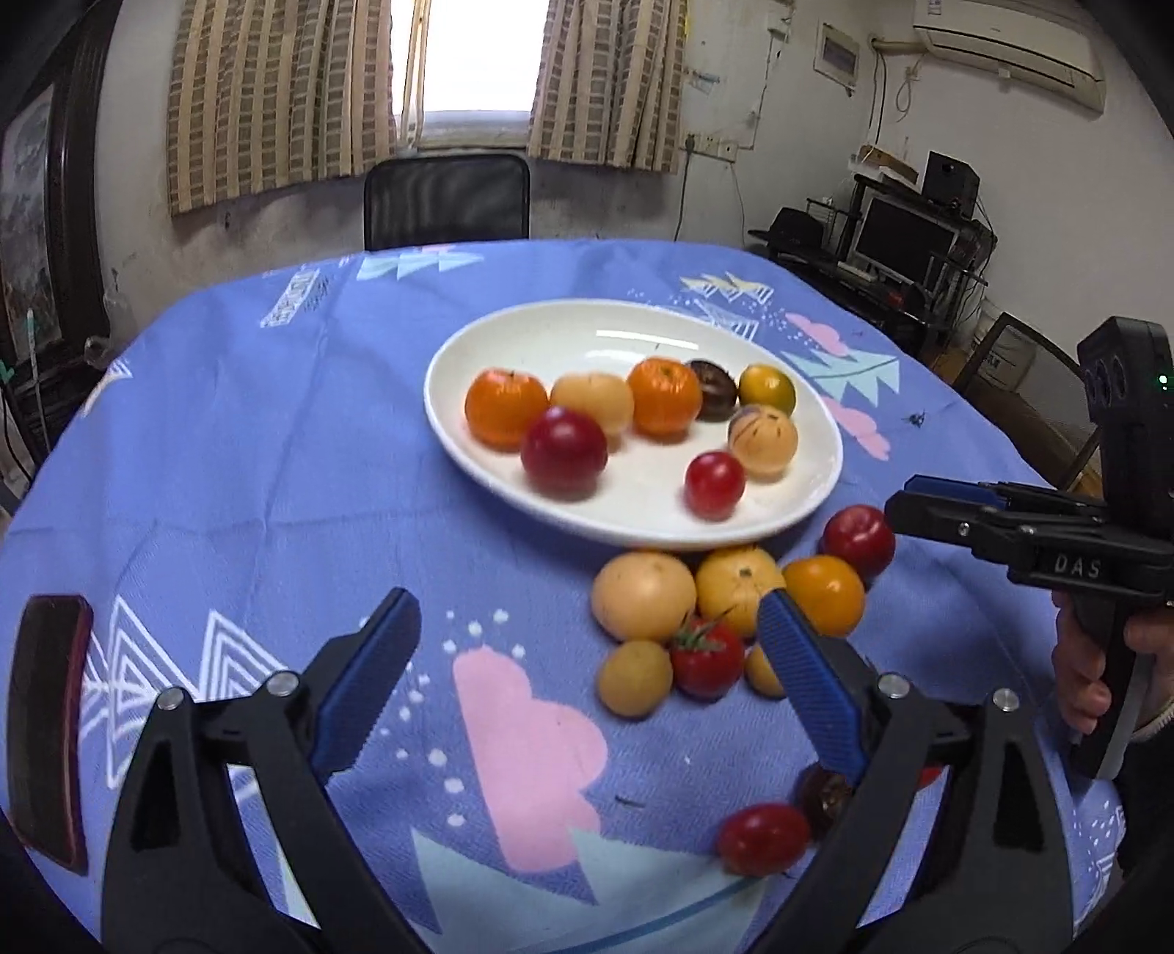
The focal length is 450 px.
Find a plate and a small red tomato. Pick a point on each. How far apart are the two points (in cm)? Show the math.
Plate: at (548, 339), depth ≈ 33.4 cm
Small red tomato: at (715, 478), depth ≈ 20.7 cm
Offset across the image ≈ 13.6 cm
Depth offset = 33.4 − 20.7 = 12.7 cm
Straight-line distance = √(offset across the image² + depth offset²) = √(13.6² + 12.7²) = 18.6 cm
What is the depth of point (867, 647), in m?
0.173
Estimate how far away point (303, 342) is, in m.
0.330
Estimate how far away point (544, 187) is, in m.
1.207
